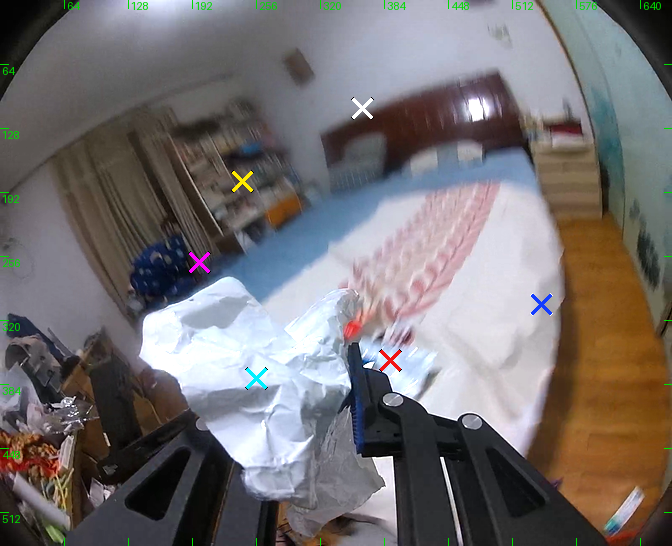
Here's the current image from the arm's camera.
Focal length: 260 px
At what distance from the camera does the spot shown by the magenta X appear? 88.7 inches.
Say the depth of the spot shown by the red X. 15.2 inches.
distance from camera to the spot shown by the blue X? 13.4 inches.
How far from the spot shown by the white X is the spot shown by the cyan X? 98.8 inches.
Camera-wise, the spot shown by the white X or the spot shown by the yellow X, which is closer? The spot shown by the white X.
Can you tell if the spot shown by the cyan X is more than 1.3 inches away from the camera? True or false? True.
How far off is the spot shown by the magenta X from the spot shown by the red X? 93.2 inches.
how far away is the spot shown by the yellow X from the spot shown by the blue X 104.2 inches.
